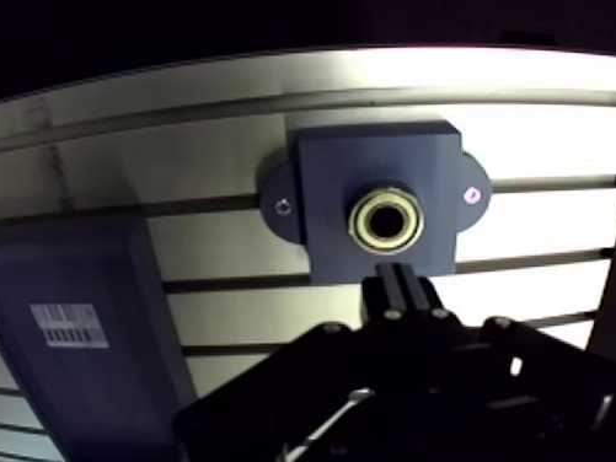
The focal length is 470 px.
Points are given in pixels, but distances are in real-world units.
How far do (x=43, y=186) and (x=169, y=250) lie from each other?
3.30 inches

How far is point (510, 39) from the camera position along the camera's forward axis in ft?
0.68

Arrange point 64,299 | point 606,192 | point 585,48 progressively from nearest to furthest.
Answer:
point 585,48, point 606,192, point 64,299

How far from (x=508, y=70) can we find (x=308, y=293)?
164 millimetres

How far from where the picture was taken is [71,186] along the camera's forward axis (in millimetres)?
239

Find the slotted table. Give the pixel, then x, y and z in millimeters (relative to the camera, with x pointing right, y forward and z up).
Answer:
[553,148], at (133, 229, 45)

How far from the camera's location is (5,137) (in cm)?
22.6

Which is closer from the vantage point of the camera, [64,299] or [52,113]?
[52,113]

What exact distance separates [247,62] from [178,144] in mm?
55

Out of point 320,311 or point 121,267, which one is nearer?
point 121,267

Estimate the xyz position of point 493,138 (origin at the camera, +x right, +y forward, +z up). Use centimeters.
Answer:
(9.6, 22.7, 4.8)

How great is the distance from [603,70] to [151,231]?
0.26 metres

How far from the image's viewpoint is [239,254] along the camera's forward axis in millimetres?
259

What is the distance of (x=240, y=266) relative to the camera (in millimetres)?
262

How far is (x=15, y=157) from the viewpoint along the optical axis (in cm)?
23.1

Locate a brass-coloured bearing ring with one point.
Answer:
[389, 221]

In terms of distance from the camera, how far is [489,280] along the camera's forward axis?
10.49 inches

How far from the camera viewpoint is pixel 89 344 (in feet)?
0.93

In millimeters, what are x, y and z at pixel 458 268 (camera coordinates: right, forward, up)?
(88, 266, -22)
